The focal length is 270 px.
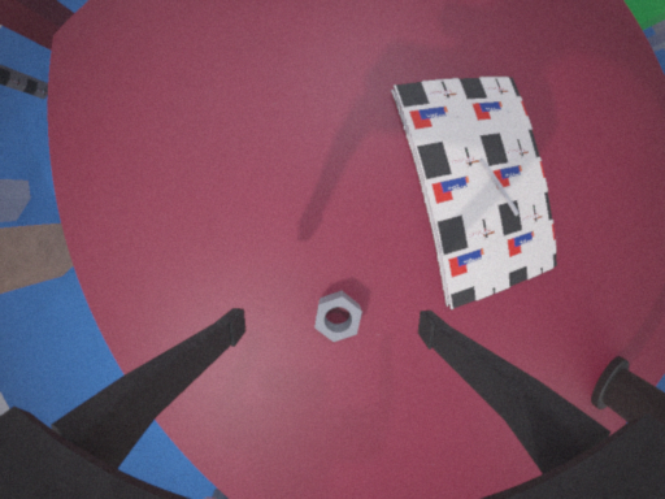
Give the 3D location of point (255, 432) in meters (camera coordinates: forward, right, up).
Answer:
(0.229, -0.080, -0.189)

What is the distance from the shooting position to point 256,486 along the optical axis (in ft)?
0.794

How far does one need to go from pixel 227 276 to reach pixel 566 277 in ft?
1.100

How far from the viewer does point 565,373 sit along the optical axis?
8.95 inches

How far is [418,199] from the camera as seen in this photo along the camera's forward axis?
203mm

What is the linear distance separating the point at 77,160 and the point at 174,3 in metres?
0.206

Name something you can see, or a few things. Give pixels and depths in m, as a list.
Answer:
- book (469, 194): 0.192 m
- nut (339, 328): 0.206 m

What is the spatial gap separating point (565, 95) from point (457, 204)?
0.215 metres

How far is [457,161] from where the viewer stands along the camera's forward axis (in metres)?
0.189

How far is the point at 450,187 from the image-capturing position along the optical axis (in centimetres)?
19.2

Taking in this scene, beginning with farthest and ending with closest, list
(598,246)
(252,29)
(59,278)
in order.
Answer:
(59,278) → (598,246) → (252,29)

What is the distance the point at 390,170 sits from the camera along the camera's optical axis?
0.200 metres

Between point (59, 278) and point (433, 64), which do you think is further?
point (59, 278)

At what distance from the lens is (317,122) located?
195 mm

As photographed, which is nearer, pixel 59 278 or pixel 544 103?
pixel 544 103

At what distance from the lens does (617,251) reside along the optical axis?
0.688ft

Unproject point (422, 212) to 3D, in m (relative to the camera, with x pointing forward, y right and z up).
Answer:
(0.204, 0.071, 0.029)

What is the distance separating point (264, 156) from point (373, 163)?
0.085 meters
